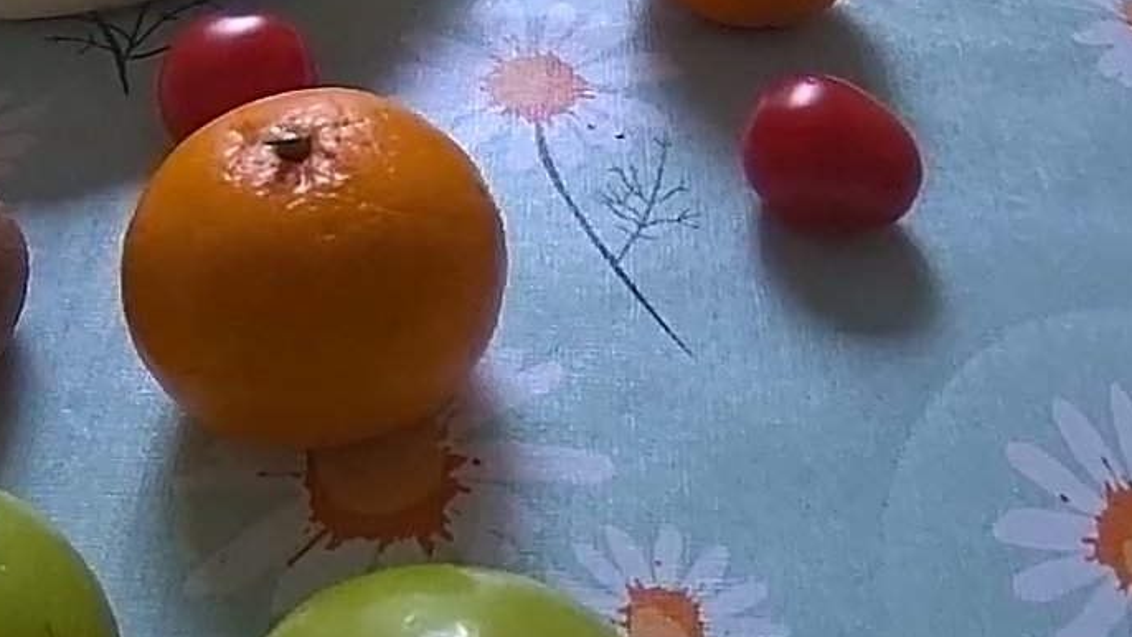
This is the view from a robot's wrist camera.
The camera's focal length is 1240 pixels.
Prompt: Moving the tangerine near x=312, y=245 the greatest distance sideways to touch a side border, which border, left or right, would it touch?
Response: right

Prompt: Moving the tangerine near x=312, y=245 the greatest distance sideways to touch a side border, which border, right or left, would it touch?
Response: right

